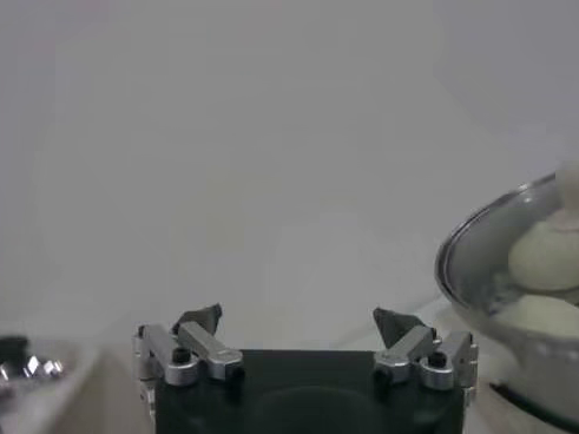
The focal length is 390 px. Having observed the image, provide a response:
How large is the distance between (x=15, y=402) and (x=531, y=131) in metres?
0.896

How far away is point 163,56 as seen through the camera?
0.569 meters

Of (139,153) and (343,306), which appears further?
(343,306)

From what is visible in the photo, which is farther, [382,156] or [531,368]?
[382,156]

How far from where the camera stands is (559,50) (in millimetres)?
607

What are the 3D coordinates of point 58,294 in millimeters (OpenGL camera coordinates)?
(-390, -130, -642)

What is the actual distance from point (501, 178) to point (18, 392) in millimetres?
840

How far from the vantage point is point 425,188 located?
64.9 centimetres

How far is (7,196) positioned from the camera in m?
0.600

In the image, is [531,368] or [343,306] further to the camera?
[343,306]

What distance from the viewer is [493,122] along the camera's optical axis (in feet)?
2.060

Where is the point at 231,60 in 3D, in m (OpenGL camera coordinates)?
(-0.086, 0.233, -0.578)

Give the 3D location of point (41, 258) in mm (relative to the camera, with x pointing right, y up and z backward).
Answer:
(-408, -69, -628)

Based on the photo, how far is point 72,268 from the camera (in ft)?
2.083

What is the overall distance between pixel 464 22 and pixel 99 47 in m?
0.544

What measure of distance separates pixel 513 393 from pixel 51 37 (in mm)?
690

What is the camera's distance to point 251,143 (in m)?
0.611

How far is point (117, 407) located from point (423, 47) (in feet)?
2.629

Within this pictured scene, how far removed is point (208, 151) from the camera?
0.609 m

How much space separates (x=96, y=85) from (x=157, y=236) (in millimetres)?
247

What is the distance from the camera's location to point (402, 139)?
626 mm
